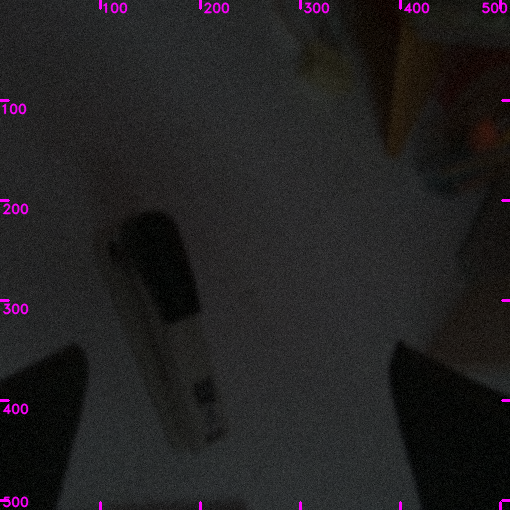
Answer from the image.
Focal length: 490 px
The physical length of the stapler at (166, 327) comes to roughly 143mm.
